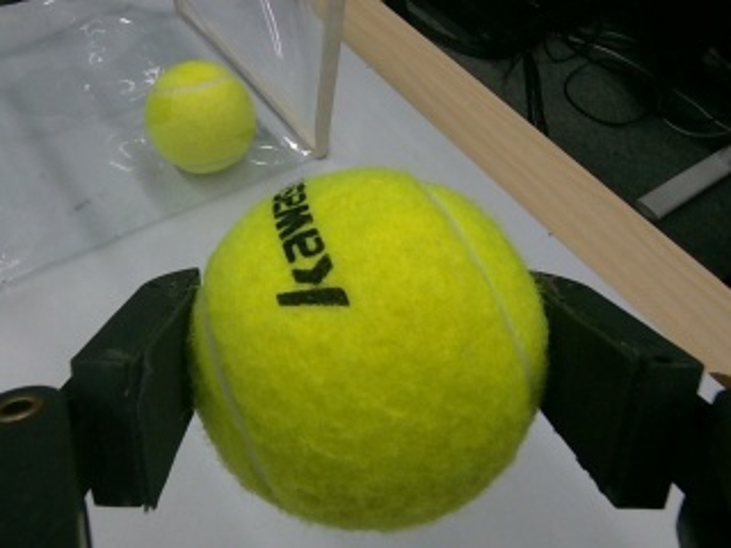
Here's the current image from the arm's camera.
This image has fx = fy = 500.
0.03m: is the held ball located at [204, 117] wider than that? True or false?
true
What's the as-the-crow-flies distance from the yellow tennis ball located at [366, 343] to the held ball located at [204, 117]?
My estimate is 0.244m.
Camera distance of the held ball located at [204, 117]?
The camera is 0.281m from the held ball located at [204, 117].
What depth does the camera see the yellow tennis ball located at [366, 343] at?
Depth: 0.069m.
